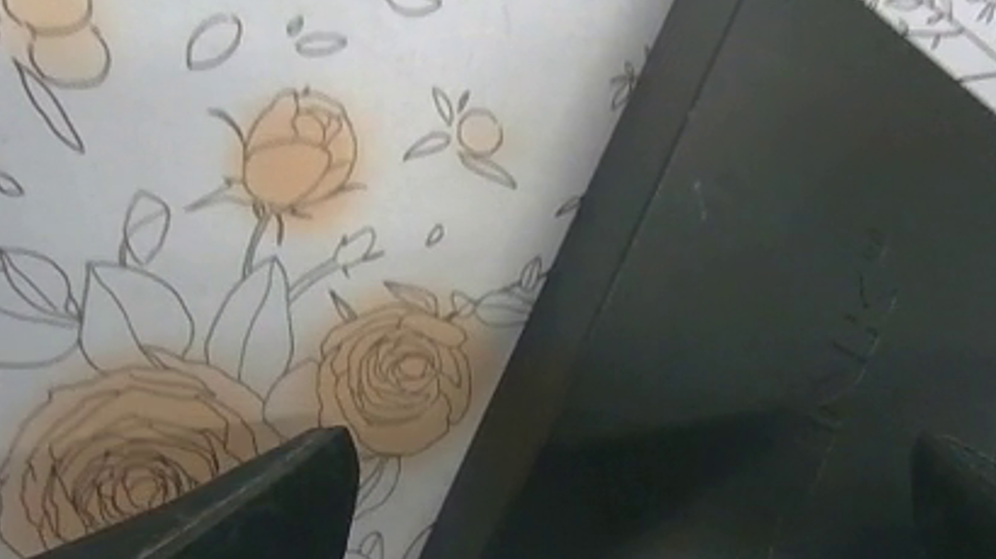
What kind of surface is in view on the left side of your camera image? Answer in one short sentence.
It is a white surface printed with outlined flowers and leaves, some tinted orange.
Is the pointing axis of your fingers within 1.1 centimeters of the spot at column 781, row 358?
No.
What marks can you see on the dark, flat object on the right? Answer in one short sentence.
It has a few thin, faint scratches on it.
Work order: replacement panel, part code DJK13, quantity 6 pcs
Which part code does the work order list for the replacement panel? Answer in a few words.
Part code DJK13
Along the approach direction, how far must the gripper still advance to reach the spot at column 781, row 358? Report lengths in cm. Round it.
2
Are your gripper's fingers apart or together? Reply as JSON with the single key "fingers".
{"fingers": "apart"}
